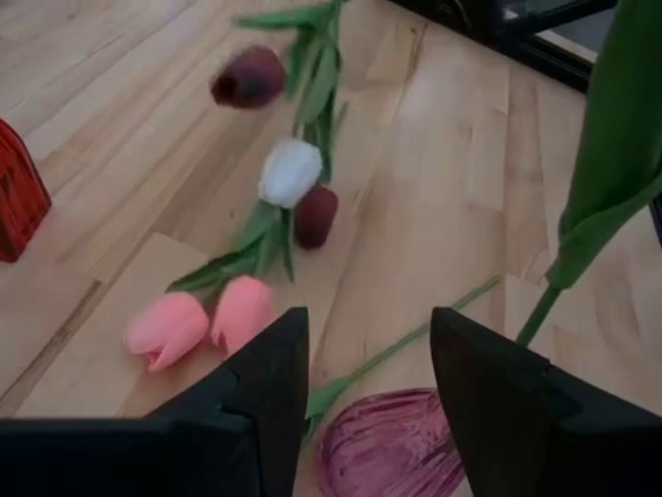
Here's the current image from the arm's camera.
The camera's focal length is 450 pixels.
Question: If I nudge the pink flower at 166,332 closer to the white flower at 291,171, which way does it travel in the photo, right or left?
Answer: Right.

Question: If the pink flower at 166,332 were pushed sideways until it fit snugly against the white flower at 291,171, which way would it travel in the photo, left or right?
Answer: Right.

